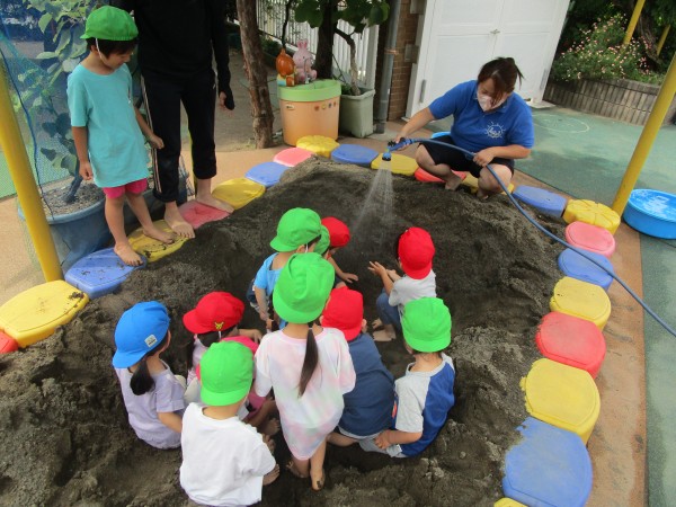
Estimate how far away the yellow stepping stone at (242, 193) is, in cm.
346.1
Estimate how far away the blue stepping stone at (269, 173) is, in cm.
372.1
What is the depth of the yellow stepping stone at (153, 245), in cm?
279.9
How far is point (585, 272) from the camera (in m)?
2.88
